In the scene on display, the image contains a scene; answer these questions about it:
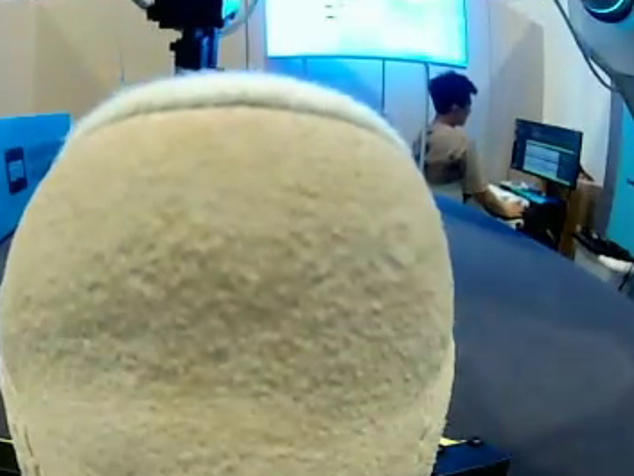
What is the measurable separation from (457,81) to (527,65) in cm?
109.1

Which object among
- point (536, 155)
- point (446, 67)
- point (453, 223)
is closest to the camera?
point (453, 223)

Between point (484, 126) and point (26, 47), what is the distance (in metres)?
3.20

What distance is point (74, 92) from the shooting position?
6.687 ft

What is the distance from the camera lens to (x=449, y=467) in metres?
0.07

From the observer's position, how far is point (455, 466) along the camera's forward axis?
66 millimetres

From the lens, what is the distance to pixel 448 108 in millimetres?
1835

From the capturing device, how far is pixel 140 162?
0.132 ft

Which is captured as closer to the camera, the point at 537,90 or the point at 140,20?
the point at 140,20

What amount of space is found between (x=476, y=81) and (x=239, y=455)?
8.923 ft

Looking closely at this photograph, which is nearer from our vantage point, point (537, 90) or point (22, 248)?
point (22, 248)

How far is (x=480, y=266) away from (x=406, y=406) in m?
0.32

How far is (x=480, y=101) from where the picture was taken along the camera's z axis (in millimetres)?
2315

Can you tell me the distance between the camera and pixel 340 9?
1740 mm

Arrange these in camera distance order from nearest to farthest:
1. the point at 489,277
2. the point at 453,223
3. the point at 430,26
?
the point at 489,277
the point at 453,223
the point at 430,26

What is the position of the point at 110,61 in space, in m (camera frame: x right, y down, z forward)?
(-1.260, -1.193, 2.016)

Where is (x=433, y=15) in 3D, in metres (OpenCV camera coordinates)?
(0.640, -1.111, 1.618)

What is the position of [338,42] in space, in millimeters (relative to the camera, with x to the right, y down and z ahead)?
(156, -1018, 1804)

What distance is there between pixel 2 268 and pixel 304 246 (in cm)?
34.7

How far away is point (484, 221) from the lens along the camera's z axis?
1.639 ft

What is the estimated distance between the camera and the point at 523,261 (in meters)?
0.37

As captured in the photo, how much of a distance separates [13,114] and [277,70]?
1.81 metres

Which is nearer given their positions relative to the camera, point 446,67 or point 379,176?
point 379,176
